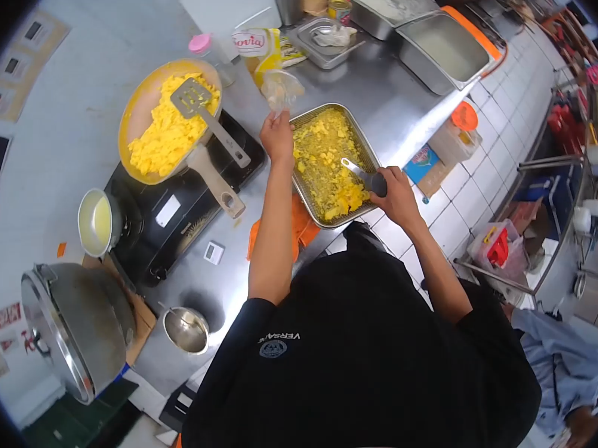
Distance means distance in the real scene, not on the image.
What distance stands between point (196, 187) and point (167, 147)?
0.439ft

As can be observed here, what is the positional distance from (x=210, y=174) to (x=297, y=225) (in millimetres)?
282

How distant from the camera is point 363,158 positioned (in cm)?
58.2

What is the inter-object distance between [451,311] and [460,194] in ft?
4.76

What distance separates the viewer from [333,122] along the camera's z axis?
0.58m

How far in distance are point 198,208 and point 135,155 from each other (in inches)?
9.10

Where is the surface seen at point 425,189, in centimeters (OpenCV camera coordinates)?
(87.0, -24.3, 139.2)

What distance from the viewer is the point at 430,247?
391 mm

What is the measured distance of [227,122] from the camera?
1.838 feet

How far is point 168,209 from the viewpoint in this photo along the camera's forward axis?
549mm

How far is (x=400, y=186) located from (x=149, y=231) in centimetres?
68.1

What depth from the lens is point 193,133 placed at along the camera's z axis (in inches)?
17.54

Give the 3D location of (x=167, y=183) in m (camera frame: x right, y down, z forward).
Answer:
(-0.356, -0.110, 0.539)

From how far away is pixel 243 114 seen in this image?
0.65m

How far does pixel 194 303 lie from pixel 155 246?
23.9 centimetres

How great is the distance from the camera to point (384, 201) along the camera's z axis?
46.2 centimetres

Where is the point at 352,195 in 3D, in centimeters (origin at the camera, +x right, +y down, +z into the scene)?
(13.7, -7.3, 57.2)

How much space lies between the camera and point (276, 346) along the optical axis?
0.23 m
